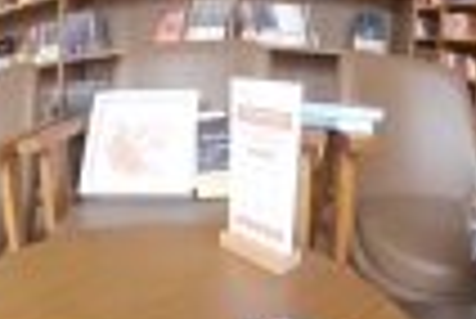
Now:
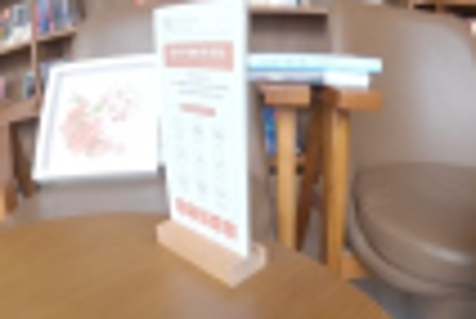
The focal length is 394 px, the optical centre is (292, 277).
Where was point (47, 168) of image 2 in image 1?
[91, 184]
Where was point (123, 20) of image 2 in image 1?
[162, 57]
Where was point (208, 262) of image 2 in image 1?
[261, 258]
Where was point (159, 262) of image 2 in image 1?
[223, 258]
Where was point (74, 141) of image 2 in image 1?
[116, 162]
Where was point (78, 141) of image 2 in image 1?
[120, 162]
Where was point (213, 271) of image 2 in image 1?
[264, 264]
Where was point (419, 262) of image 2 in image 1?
[409, 275]
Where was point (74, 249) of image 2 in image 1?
[152, 246]
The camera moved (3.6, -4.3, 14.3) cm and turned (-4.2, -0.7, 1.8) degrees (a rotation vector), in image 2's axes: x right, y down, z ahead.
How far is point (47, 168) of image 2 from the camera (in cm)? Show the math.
In image 1: (91, 184)
Lens distortion: too large to triangulate
Depth: about 70.0 cm
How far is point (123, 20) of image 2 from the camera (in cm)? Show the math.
In image 1: (162, 57)
Lens distortion: too large to triangulate
Depth: about 71.9 cm
